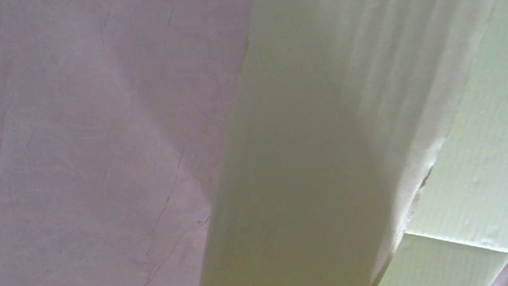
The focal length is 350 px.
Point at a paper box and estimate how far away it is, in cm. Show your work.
Pixel: (321, 182)
Edges: (227, 144), (421, 183)
Size in pixels = sqrt((421 - 227)^2 + (183 - 144)^2) = 198 px
Actual size ≈ 3.5 cm
Distance = focal length * actual size / size in pixels = 350 * 3.5 / 198 = 6.2 cm
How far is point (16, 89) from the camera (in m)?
0.17
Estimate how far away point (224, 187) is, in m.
0.07
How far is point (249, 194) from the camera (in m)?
0.06
